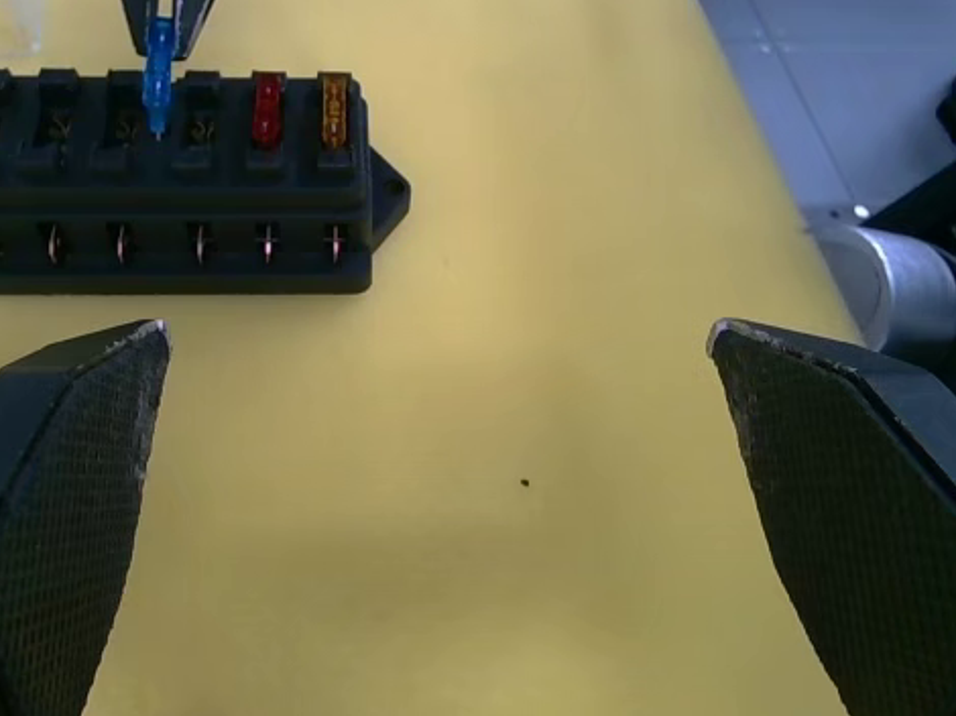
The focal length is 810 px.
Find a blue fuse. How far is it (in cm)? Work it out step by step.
Location: (159, 41)
Edge pixels: (154, 135), (161, 17)
Span in the image = √((161 - 154)² + (135 - 17)²) = 118 px
Actual span ≈ 2.1 cm
Distance = focal length · actual span / span in the image = 810 · 2.1 / 118 = 14.4 cm
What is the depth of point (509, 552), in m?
0.154
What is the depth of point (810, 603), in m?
0.080
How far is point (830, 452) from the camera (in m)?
0.077
